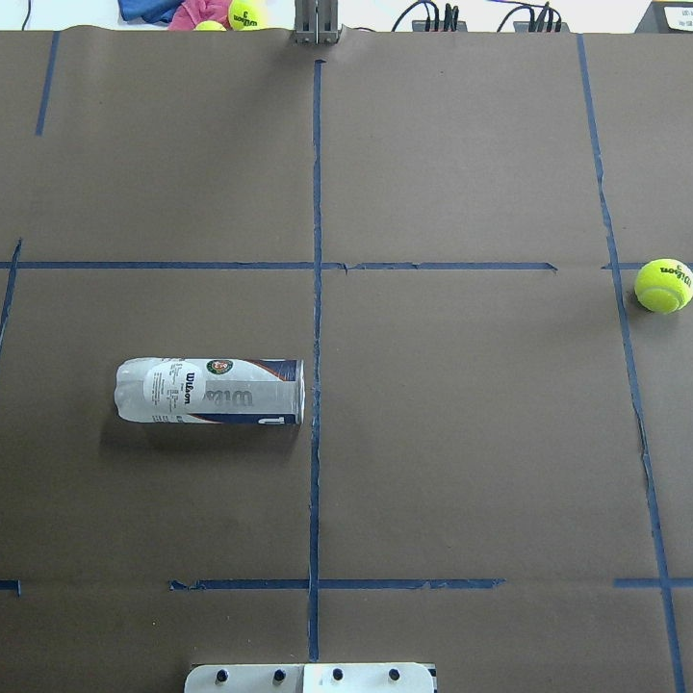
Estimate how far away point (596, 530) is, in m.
0.78
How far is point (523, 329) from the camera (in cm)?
86.6
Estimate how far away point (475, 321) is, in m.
0.87
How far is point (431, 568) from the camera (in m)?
0.76
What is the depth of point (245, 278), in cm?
89.1
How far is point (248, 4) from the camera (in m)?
1.12
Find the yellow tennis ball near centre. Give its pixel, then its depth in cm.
(665, 285), 82.4 cm
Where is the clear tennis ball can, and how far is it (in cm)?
(148, 389), 76.2 cm
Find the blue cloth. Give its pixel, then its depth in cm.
(160, 12), 117.1 cm
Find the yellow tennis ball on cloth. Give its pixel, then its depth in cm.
(243, 15), 111.7 cm
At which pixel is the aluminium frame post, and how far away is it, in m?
(315, 21), 0.990 m
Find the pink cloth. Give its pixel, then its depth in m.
(190, 13), 1.158 m
